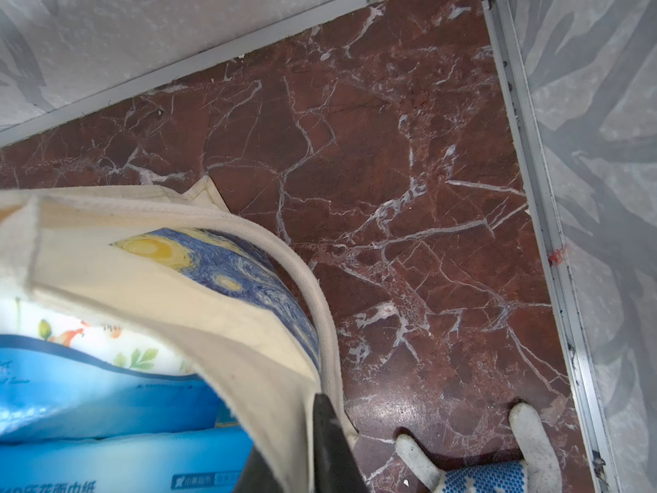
<question>What is the separation between the fingertips and the tissue pack located at (40, 385)? I need it in centimetres.</question>
<answer>12.1 cm.</answer>
